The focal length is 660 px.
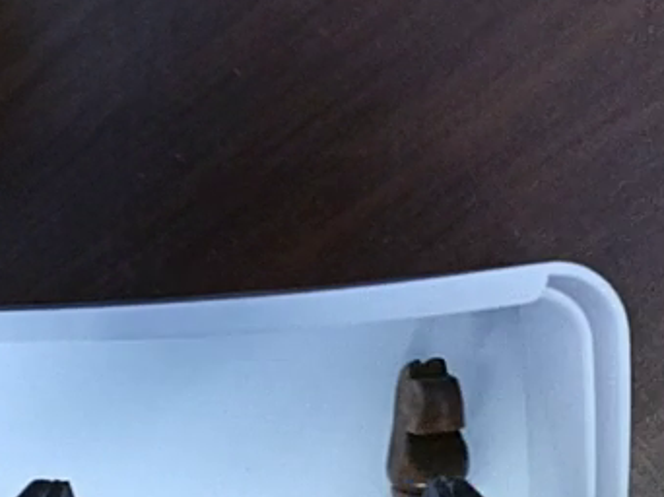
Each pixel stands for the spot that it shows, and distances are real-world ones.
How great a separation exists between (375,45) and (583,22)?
0.05m

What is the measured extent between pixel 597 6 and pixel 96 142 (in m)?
0.12

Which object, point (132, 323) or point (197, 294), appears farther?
point (197, 294)

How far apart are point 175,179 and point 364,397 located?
0.06m

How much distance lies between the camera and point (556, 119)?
0.451 feet

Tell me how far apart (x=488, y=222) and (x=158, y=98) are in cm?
7.9

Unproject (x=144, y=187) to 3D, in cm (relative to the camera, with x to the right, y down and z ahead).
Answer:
(-4.2, -1.3, 14.3)

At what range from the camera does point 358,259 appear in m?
0.14

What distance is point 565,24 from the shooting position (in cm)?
13.8

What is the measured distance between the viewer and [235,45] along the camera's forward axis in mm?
143

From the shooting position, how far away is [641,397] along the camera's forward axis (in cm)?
13.4

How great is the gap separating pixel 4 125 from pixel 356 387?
0.10 metres

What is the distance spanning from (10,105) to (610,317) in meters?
0.14

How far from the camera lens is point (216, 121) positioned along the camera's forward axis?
143mm

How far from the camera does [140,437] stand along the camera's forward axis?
0.14 meters

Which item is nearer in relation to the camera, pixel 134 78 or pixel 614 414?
pixel 614 414

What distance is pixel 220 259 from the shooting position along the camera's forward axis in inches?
5.58

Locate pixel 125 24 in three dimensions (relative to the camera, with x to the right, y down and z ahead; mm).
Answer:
(-49, -53, 145)

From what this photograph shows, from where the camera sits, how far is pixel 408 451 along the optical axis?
0.12 m

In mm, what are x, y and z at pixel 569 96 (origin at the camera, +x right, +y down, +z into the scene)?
(53, -32, 137)

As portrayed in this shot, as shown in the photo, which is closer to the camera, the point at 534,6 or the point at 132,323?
the point at 132,323
